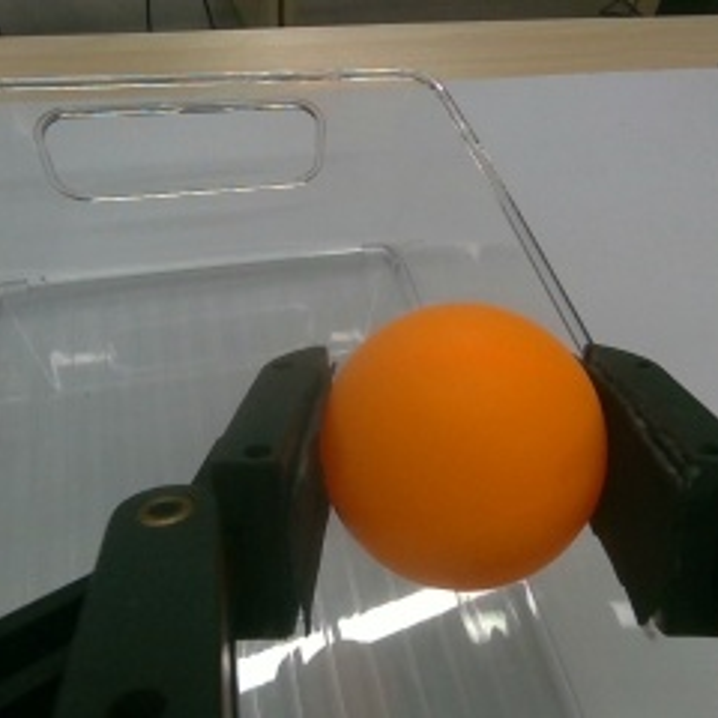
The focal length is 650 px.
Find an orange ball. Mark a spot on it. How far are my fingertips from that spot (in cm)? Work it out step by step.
Where the fingertips would meet: pixel (447, 402), depth ≈ 11.4 cm
Orange ball: pixel (465, 441), depth ≈ 6.9 cm
Ahead = object depth - fingertip depth = 6.9 - 11.4 = -4.5 cm
Right of the fingertips ≈ -0.2 cm
Down from the fingertips ≈ 0.1 cm
Distance = √(ahead² + right² + down²) = √((-4.5)² + (-0.2)² + 0.1²) = 4.5 cm
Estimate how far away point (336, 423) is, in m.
0.08
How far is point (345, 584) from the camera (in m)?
0.19
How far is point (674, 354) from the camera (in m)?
0.26
